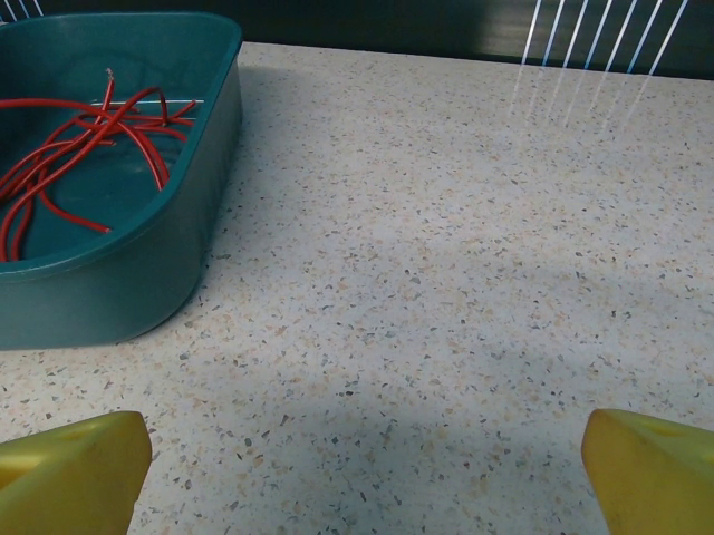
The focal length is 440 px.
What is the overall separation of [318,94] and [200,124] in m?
0.18

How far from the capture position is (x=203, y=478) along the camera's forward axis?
157mm

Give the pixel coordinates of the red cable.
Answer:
[79, 157]

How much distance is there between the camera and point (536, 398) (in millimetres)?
177

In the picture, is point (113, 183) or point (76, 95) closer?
point (113, 183)

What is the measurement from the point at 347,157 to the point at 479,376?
0.17 m

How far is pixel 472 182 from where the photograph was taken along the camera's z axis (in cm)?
27.4

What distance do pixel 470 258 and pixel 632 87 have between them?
26.1cm

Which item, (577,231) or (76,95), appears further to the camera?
(76,95)

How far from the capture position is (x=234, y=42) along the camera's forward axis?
258mm

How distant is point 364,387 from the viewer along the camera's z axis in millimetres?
181

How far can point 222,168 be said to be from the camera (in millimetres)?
252

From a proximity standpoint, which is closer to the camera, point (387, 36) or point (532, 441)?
point (532, 441)

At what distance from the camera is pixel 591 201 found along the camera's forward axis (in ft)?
0.86

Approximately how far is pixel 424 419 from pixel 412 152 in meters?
0.19

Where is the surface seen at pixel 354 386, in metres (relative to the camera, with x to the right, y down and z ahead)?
(-0.002, 0.047, 0.181)

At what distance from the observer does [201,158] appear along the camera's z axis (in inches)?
7.87

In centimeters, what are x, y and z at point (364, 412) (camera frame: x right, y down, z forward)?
(0.2, 5.6, 17.3)
